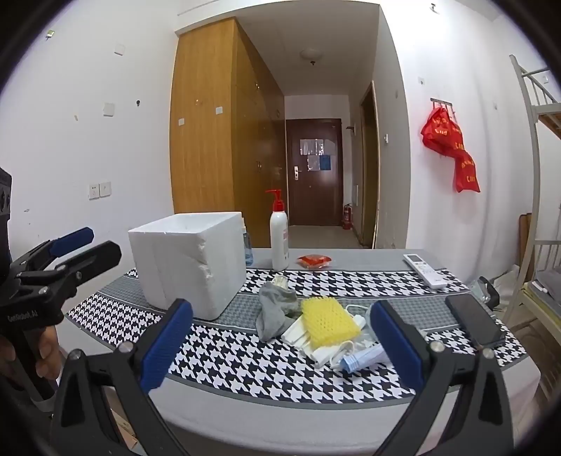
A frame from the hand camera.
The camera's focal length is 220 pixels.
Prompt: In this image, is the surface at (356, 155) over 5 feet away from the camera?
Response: yep

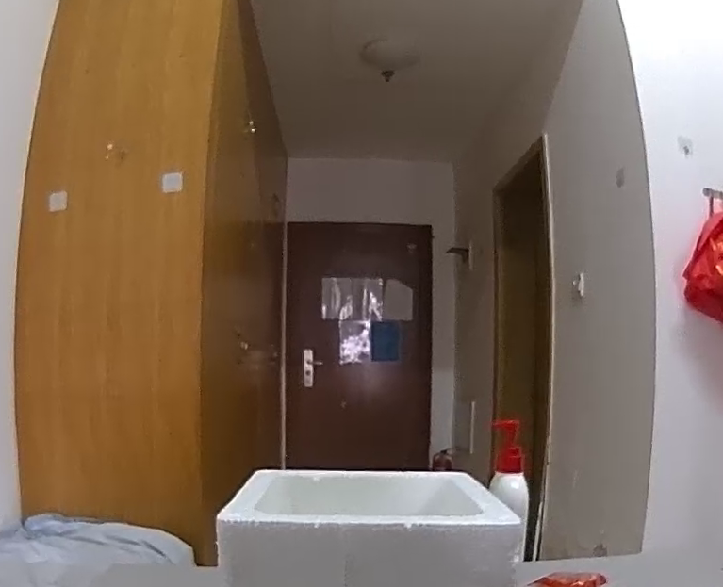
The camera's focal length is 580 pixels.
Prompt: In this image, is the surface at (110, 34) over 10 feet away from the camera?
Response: nope

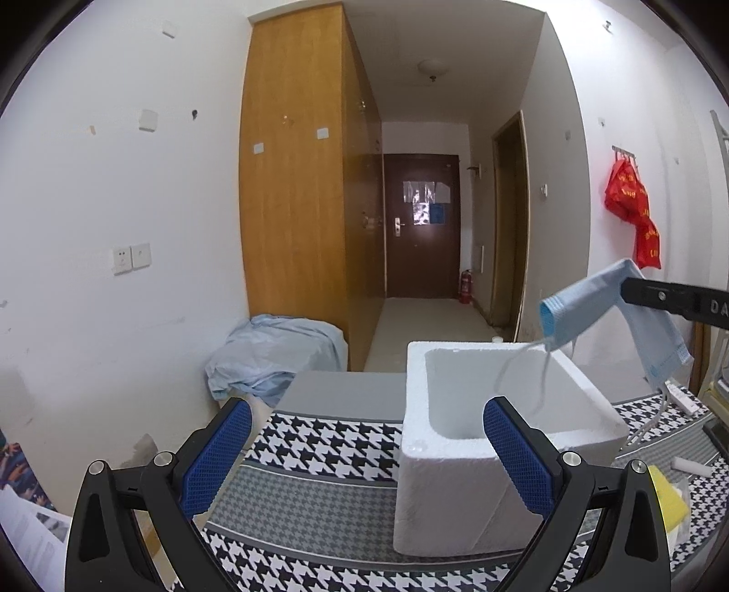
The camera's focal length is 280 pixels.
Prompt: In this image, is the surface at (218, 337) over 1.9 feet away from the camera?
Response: yep

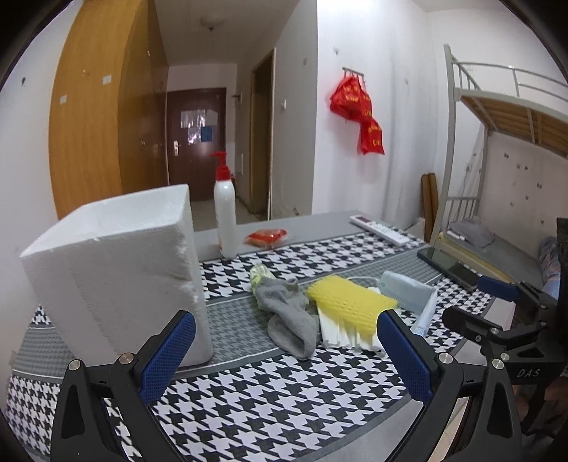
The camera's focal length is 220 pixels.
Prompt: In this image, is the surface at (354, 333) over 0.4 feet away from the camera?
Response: yep

